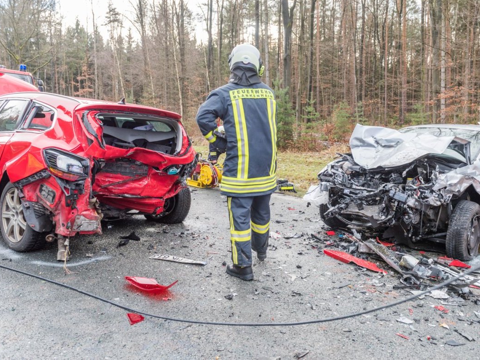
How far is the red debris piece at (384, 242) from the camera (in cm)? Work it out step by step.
Opposite edges: (375, 238), (394, 245)
Actual size ~ 25.4 cm
Apparent size = sqrt((394 - 375)**2 + (245 - 238)**2) = 20 px
Focal length ~ 360 px
Depth = focal length * actual size / apparent size = 360 * 25.4 / 20 = 457.2 cm
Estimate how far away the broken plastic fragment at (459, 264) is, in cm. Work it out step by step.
Opposite edges: (449, 262), (470, 266)
Actual size ~ 23.6 cm
Apparent size = sqrt((470 - 449)**2 + (266 - 262)**2) = 21 px
Depth = focal length * actual size / apparent size = 360 * 23.6 / 21 = 404.6 cm
